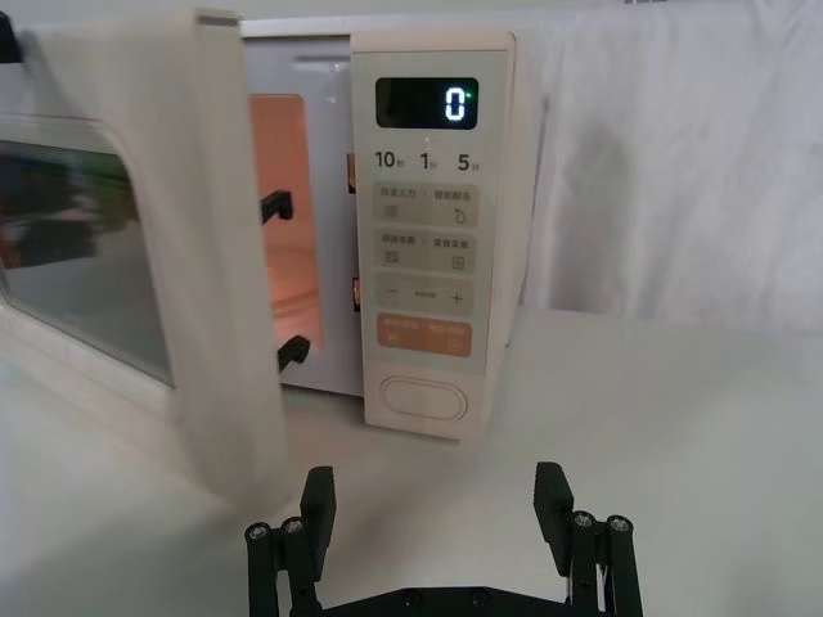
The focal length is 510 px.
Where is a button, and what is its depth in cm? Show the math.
Pixel: (423, 399)
Opposite edges: (380, 391), (467, 405)
Size in pixels = sqrt((467 - 380)**2 + (405 - 391)**2) = 88 px
Real size ~ 5.7 cm
Distance from the camera = focal length * real size / size in pixels = 510 * 5.7 / 88 = 33.0 cm
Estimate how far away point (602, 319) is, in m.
0.53
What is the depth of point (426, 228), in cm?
27.9
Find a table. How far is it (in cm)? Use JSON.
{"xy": [668, 423], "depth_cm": 37.3}
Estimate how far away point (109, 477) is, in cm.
31.9
